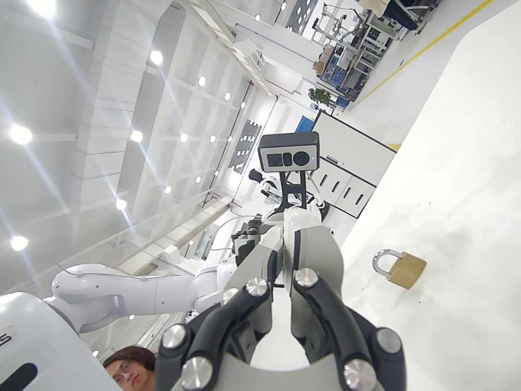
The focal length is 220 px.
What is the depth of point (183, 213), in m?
6.167
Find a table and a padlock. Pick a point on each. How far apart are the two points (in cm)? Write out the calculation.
Table: at (483, 174), depth ≈ 25.3 cm
Padlock: at (407, 267), depth ≈ 28.7 cm
Difference in the image plane ≈ 14.0 cm
Depth difference = 28.7 - 25.3 = 3.4 cm
Distance = √(difference in the image plane² + depth difference²) = √(14.0² + 3.4²) = 14.4 cm
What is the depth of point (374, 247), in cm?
43.7
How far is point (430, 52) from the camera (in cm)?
274.8
